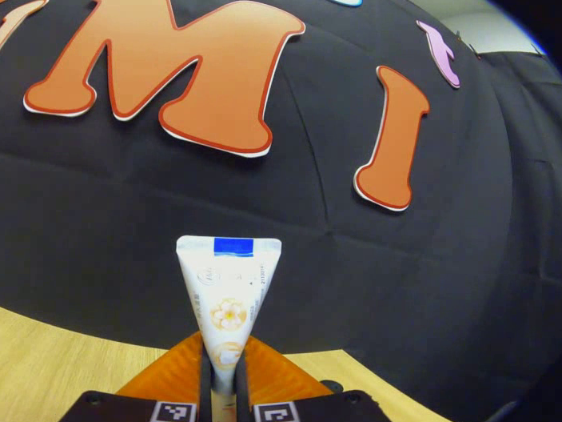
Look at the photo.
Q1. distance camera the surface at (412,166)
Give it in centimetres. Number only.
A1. 49.8

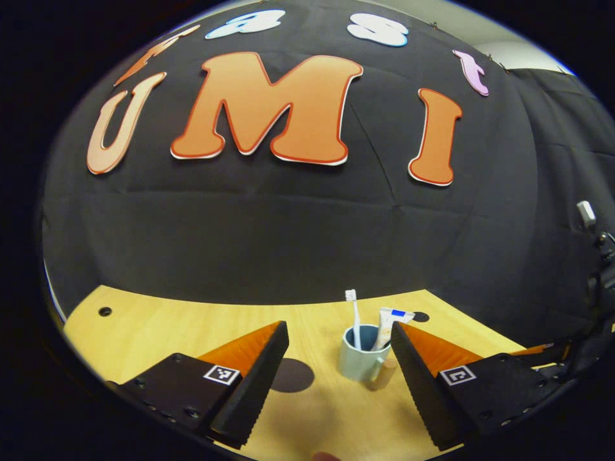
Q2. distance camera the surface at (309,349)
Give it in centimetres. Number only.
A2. 37.1

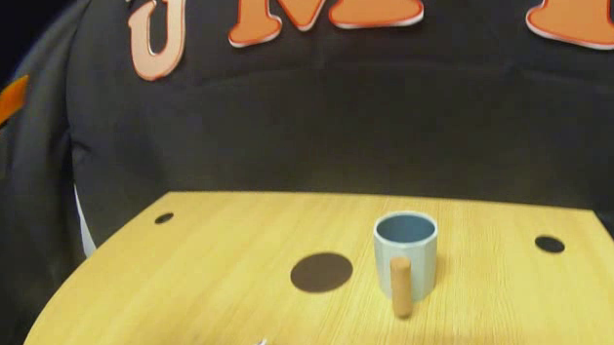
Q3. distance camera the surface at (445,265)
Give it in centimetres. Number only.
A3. 36.8

